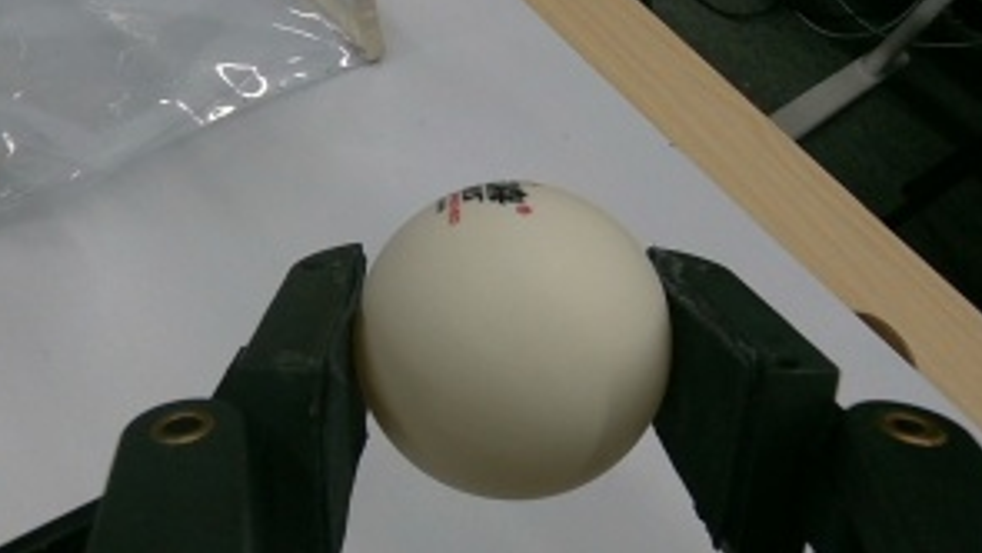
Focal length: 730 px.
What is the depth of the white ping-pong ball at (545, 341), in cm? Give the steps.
Physical size: about 3.6 cm
Endpoints: (357, 341), (670, 341)
Apparent size = 670 - 357 = 313 px
Depth = focal length * physical size / apparent size = 730 * 3.6 / 313 = 8.4 cm
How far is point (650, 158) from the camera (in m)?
0.37
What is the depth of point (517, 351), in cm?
7.7
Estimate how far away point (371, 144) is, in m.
0.34
